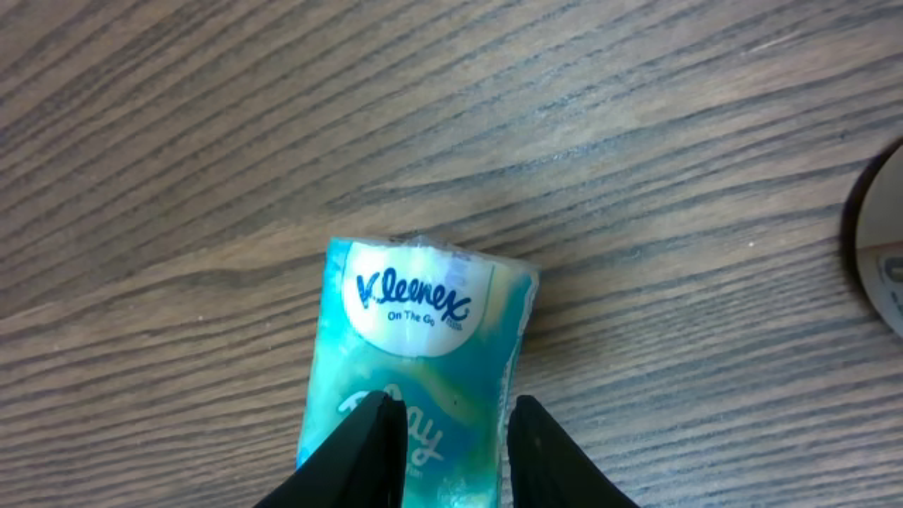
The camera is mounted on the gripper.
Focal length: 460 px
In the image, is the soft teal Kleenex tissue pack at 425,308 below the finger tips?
No
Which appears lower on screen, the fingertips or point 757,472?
Point 757,472
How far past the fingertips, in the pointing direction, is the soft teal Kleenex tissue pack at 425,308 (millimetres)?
16mm
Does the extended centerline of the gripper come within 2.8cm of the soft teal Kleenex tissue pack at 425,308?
Yes
